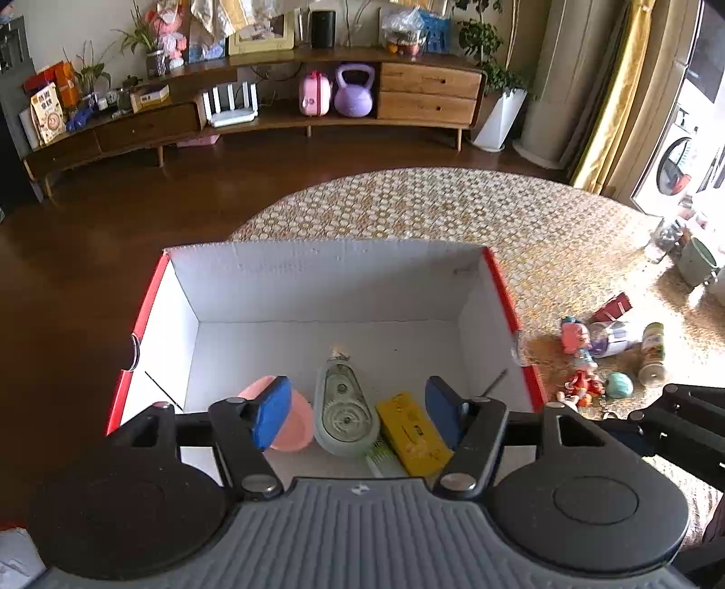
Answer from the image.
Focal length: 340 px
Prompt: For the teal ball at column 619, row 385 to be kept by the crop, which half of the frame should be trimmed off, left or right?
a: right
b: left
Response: b

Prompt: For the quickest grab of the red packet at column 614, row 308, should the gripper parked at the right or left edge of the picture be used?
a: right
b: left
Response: a

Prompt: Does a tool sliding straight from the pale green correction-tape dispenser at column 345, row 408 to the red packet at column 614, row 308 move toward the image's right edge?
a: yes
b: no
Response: a

